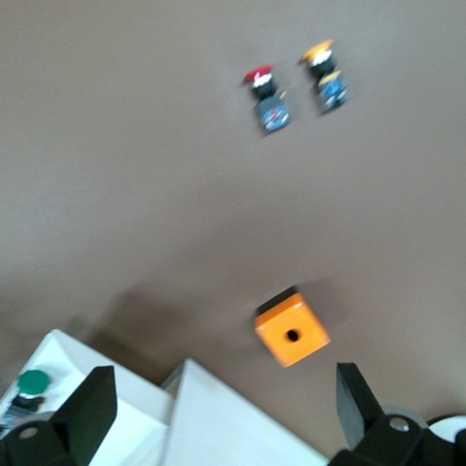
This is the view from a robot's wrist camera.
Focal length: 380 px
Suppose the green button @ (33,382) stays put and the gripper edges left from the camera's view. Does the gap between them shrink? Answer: Yes.
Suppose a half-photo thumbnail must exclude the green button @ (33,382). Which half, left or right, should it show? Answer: Right.
